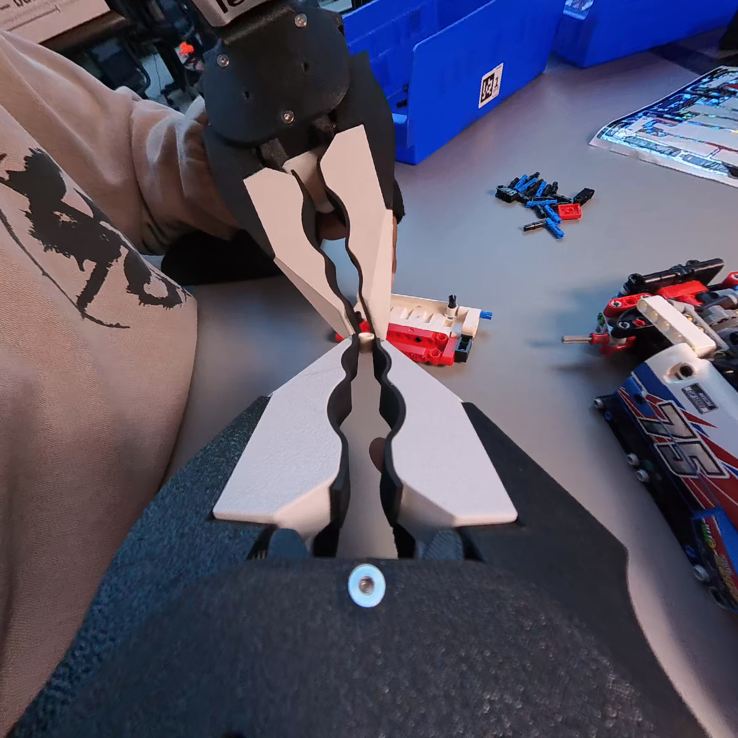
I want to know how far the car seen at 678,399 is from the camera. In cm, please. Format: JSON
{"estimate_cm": 13.4}
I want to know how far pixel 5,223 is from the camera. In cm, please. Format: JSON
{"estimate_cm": 17.5}
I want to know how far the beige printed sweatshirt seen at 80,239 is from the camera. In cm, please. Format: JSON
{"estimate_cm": 20.9}
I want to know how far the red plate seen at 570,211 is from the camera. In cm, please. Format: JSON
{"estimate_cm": 26.4}
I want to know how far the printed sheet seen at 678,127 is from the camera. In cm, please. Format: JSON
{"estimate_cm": 29.0}
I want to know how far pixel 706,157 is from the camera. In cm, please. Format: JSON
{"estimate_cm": 26.2}
